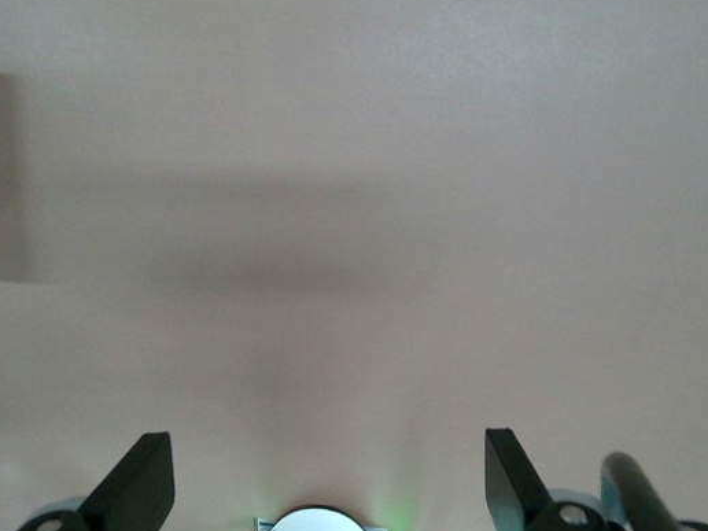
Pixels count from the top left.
depth of pixel (579, 236)	59.4cm
pixel (576, 2) depth value	52.2cm
pixel (670, 192) camera range	57.0cm
pixel (598, 399) depth from viewpoint	65.2cm
